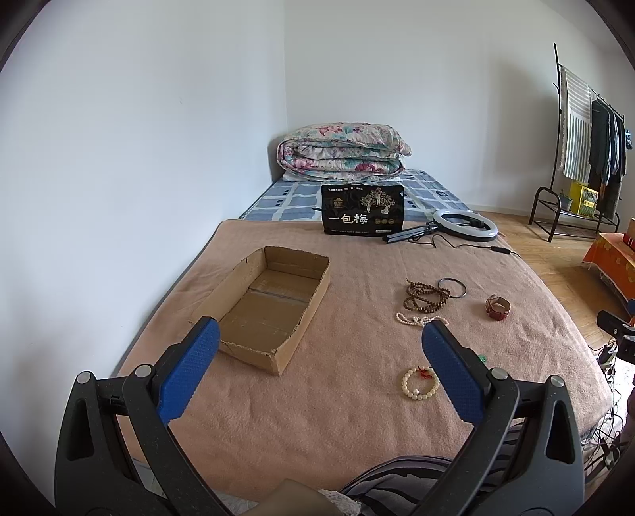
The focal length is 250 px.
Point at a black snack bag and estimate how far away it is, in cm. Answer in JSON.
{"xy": [360, 210], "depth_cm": 68.4}
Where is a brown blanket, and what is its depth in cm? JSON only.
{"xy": [336, 416], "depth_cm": 27.2}
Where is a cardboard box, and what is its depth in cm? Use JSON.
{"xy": [263, 307], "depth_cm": 45.6}
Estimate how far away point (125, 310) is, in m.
0.364
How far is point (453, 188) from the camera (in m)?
1.751
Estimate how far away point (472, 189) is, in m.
1.728
